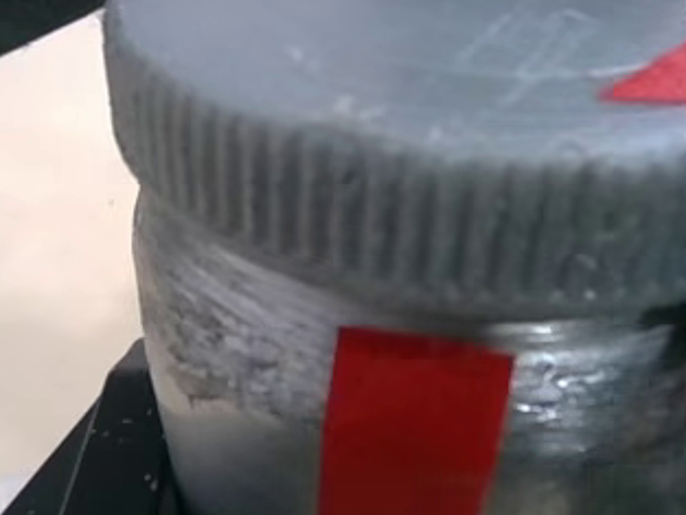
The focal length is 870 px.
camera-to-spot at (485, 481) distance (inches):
2
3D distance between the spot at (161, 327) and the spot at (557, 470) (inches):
1
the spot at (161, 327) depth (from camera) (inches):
2
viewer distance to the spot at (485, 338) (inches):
2
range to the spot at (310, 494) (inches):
2
